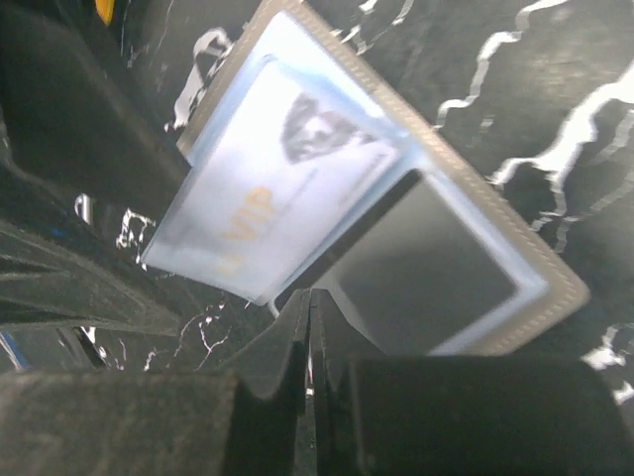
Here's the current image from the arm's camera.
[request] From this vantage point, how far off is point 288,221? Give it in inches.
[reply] 6.5 inches
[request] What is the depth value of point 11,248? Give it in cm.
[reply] 10.2 centimetres
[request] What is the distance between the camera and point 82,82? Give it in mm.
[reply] 119 millimetres
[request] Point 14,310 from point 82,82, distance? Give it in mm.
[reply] 67 millimetres
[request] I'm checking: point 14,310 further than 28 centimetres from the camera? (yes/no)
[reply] no
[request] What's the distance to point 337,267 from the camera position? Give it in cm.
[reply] 17.5 centimetres
